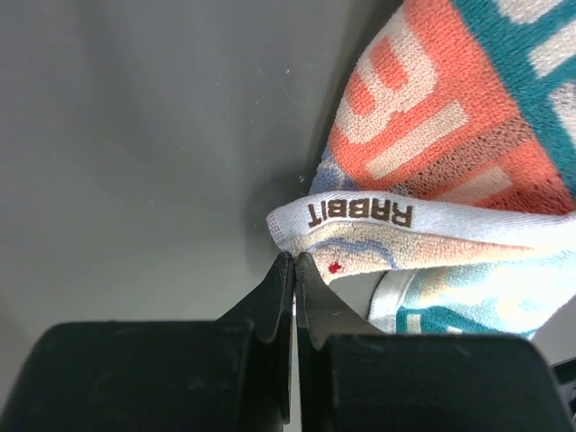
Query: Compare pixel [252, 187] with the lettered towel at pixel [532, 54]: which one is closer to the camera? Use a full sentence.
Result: From the camera's viewpoint, the closer of pixel [252, 187] and the lettered towel at pixel [532, 54] is the lettered towel at pixel [532, 54].
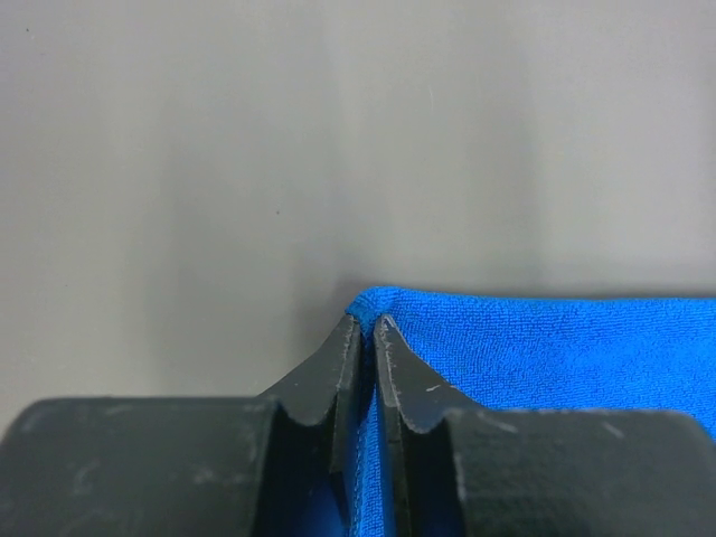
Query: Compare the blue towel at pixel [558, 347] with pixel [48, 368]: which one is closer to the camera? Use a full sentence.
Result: From the camera's viewpoint, the closer of the blue towel at pixel [558, 347] and pixel [48, 368] is pixel [48, 368].
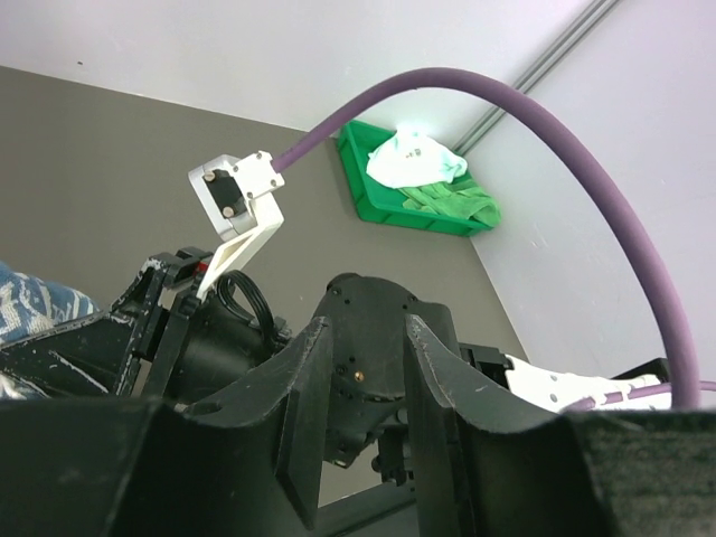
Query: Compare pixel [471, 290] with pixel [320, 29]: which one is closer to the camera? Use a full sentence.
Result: From the camera's viewpoint, the closer of pixel [471, 290] and pixel [320, 29] is pixel [320, 29].
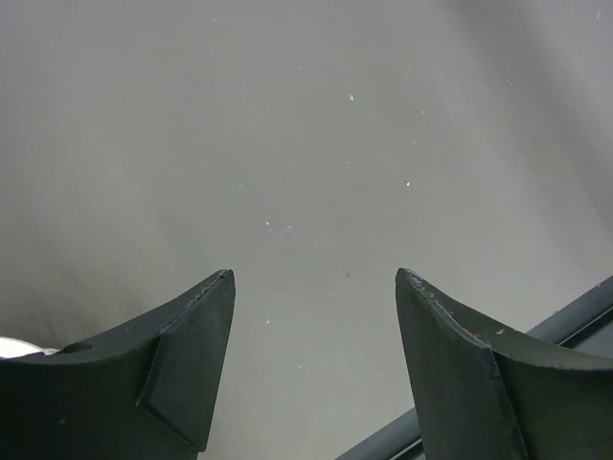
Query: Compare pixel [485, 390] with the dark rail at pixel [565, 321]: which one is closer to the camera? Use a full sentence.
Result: From the camera's viewpoint, the closer of pixel [485, 390] and the dark rail at pixel [565, 321] is pixel [485, 390].
